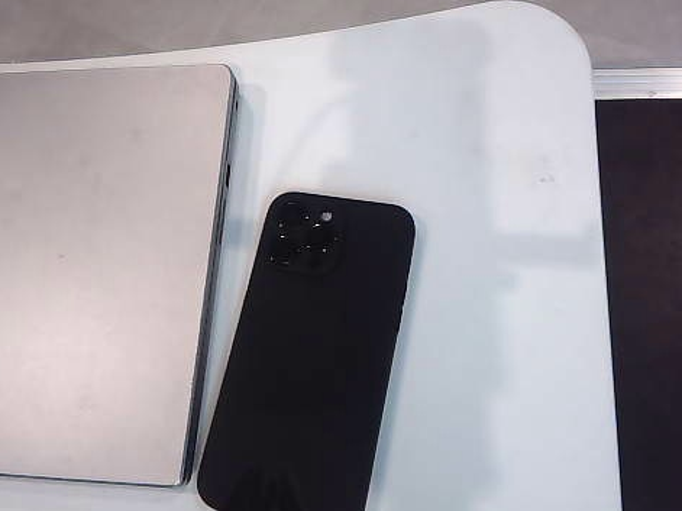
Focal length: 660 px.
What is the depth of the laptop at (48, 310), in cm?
37.5
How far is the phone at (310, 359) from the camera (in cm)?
31.4
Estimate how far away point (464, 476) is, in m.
0.301
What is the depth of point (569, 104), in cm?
35.3
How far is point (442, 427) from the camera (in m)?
0.310
